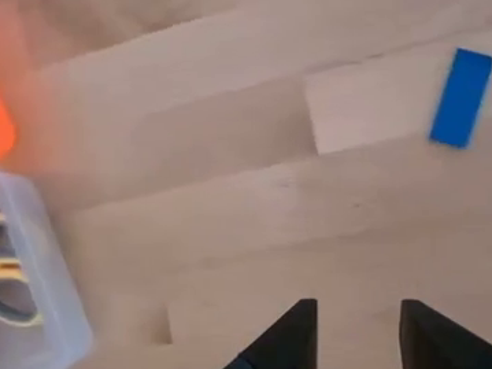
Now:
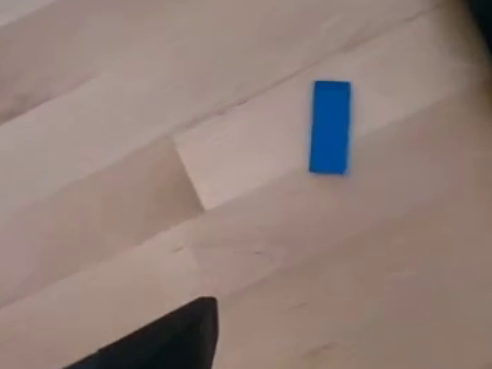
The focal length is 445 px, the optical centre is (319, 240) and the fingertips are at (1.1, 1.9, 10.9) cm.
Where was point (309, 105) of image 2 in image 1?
[445, 72]
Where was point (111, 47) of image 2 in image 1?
out of view
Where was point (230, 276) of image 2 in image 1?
[325, 222]
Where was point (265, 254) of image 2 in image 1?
[362, 209]
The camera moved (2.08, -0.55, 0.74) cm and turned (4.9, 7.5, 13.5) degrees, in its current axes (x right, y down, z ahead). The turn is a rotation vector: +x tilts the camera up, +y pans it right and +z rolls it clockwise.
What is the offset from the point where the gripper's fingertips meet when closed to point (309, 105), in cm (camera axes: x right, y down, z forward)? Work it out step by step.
Same point in image 1: (445, 72)
Lens distortion: small
Without the rotation = (445, 72) rotated by (-4.9, -7.5, -13.5) degrees = (346, 100)
Disparity in x = 346 - 309 = 37 px
Pixels from centre = 346 - 319 = 27 px
Depth = (focal length * move right - pixels from centre * move ahead) / disparity = (445 * 2.08 - 27 * 0.74) / 37 = (925.6 - 19.98) / 37 = 905.62 / 37 = 24.5 cm
Right of the camera = (x - centre x) * depth / focal length = (309 - 319) * 24.5 / 445 = -0.6 cm
Down from the camera = (y - centre y) * depth / focal length = (105 - 240) * 24.5 / 445 = -7.4 cm
From the fingertips = (right, down, depth) - fingertips = (-0.6, -7.4, 24.5) - (1.1, 1.9, 10.9) = (-1.7, -9.3, 13.6) cm
Is that point where the fingertips would close? no
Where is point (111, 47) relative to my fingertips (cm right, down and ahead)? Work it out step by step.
Same point in image 1: out of view, so can't triangulate
Depth by eye ≈ 24.2 cm
Right of the camera = (x - centre x) * depth / focal length = (111 - 319) * 24.2 / 445 = -11.3 cm
Down from the camera = (y - centre y) * depth / focal length = (47 - 240) * 24.2 / 445 = -10.5 cm
From the fingertips = (right, down, depth) - fingertips = (-11.3, -10.5, 24.2) - (1.1, 1.9, 10.9) = (-12.4, -12.4, 13.3) cm
Is that point where the fingertips would close? no
